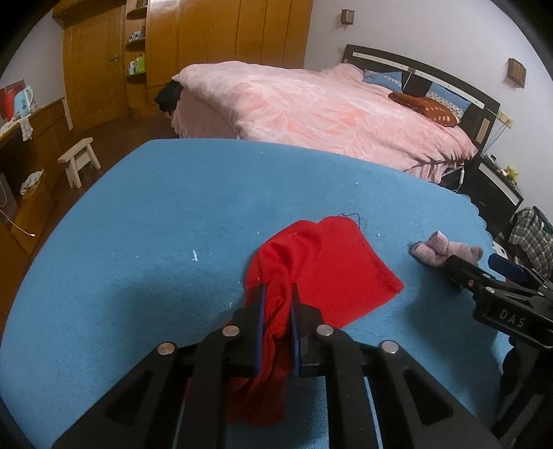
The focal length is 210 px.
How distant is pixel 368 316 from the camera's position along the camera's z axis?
12.7 centimetres

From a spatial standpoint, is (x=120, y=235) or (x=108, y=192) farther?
(x=108, y=192)

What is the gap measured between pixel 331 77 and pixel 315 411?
229.4 cm

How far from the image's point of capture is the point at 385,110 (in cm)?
57.7

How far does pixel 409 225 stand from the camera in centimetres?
19.7

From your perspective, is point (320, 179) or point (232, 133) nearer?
point (320, 179)

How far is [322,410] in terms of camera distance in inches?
3.35

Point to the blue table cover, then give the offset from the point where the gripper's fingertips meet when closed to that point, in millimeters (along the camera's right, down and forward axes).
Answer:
(156,207), offset (-115, -61, 48)

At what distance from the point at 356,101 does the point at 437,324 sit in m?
0.68

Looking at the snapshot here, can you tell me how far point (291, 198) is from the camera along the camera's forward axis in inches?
8.00

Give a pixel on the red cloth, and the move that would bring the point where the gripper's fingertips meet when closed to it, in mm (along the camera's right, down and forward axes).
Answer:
(321,266), offset (31, -14, 10)

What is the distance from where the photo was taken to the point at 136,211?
0.17m

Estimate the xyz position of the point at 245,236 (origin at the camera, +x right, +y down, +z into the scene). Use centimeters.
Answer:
(-2.4, 0.1, 16.5)

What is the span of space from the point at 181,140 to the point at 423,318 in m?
0.37

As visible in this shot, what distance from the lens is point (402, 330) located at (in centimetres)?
12.0

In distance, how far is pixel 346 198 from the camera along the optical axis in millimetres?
214

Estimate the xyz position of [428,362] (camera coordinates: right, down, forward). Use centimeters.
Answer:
(10.9, 9.1, 10.2)

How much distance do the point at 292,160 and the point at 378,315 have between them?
204 mm

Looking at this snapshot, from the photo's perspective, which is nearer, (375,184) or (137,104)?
(375,184)
